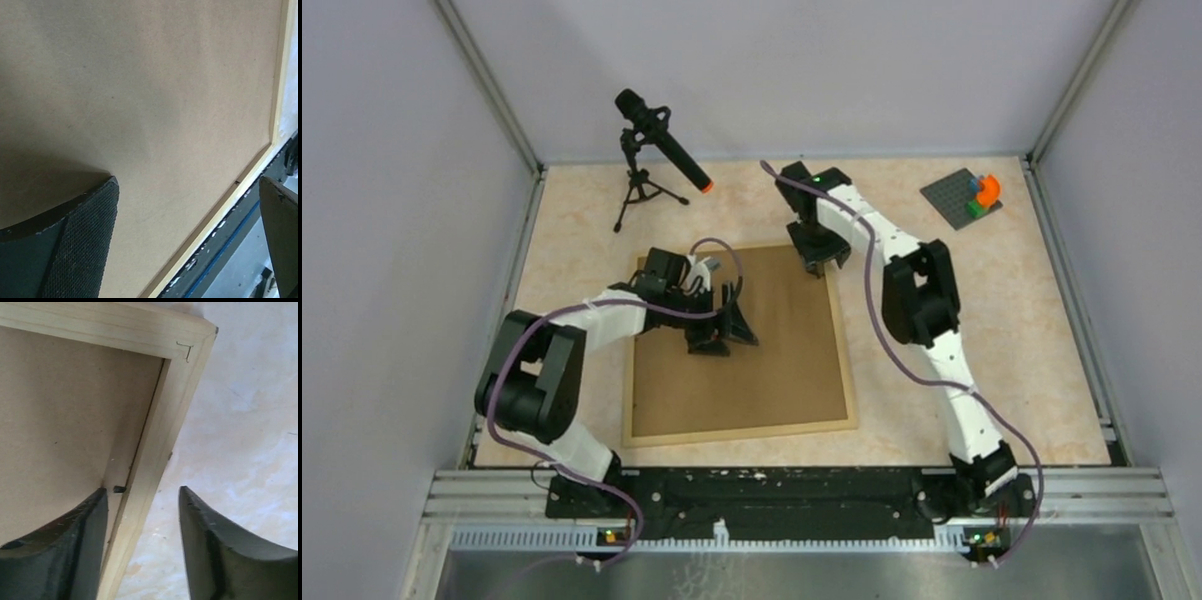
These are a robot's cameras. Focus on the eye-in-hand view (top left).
How much more forward travel do the fingers need to be level with the board at <107, 81> in inches? Round it. Reply in plain English.
The axial distance from the jaws to the board at <107, 81> is 1 inch.
quick check: the board at <107, 81> left or right of the tool tip
Reply in plain English.
In the photo, the board at <107, 81> is found to the left of the gripper.
